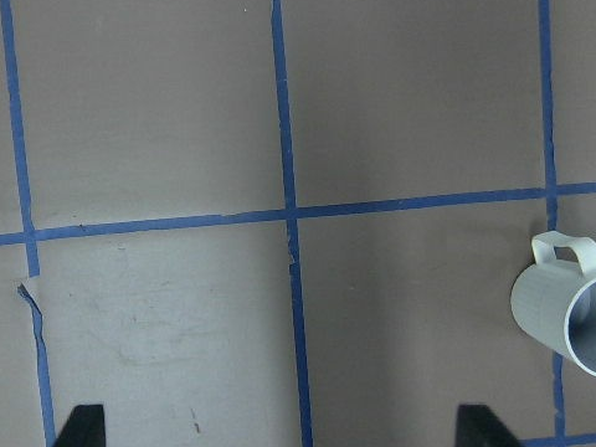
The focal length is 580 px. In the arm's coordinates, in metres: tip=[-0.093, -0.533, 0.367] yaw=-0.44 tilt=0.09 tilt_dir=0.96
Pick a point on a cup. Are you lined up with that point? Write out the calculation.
Cup: at (569, 303)
Spot straight below the gripper: (242, 265)
Offset right in the picture ≈ 0.251 m
Offset up in the picture ≈ -0.024 m
Picture right, in the arm's axes = (cos(yaw), sin(yaw)) = (cos(-0.44), sin(-0.44)) = (0.905, -0.426)
Picture up, in the arm's axes = (-sin(yaw), cos(yaw)) = (0.426, 0.905)
Move = offset right × picture right + offset up × picture up = 0.251 × (0.905, -0.426) + (-0.024) × (0.426, 0.905) = (0.217, -0.129) m
Target = tip + move = (-0.093, -0.533) + (0.217, -0.129) = (0.124, -0.662) m
Length of the move = √(0.217² + (-0.129)²) = 0.252 m
Lined up (within 0.02 m)? 0.252 ≥ 0.02, so no
